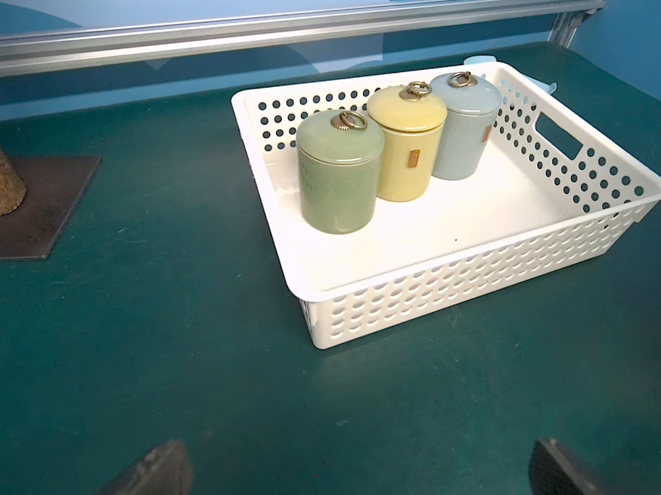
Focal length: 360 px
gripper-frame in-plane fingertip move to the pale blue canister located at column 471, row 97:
11.2 cm right and 5.0 cm up
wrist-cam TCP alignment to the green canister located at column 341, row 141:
1.6 cm left and 2.5 cm up
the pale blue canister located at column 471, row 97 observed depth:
35.7 cm
